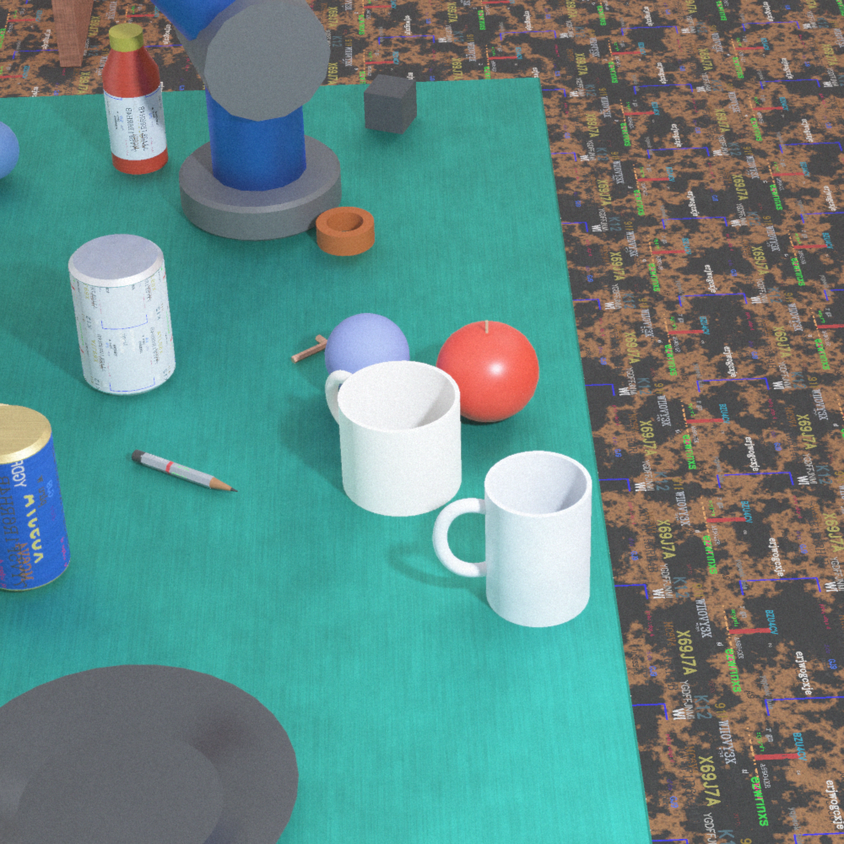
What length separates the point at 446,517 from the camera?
1.584 meters

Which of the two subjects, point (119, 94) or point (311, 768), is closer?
point (311, 768)

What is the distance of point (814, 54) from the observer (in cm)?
407.8

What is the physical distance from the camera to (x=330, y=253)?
1997 mm

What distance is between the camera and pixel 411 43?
13.625ft

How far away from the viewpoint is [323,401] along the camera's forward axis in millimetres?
1824

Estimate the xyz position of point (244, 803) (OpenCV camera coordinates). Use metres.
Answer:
(-0.112, 0.241, 1.464)

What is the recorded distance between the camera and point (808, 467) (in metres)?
3.131

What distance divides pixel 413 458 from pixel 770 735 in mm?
1177

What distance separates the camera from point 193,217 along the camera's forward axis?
203.1cm

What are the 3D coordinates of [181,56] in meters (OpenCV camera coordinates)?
(-0.429, -0.653, 4.135)

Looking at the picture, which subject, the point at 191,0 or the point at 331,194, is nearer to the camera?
the point at 191,0

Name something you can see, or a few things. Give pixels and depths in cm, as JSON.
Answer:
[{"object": "ball", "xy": [365, 343], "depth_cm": 178.2}, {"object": "pencil", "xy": [179, 471], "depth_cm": 174.4}]

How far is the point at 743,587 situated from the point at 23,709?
1561 mm

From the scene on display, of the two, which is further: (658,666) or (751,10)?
(751,10)

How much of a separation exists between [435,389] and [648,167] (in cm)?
211.6

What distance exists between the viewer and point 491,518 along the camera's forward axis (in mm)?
1571

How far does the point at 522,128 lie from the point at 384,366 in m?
0.508
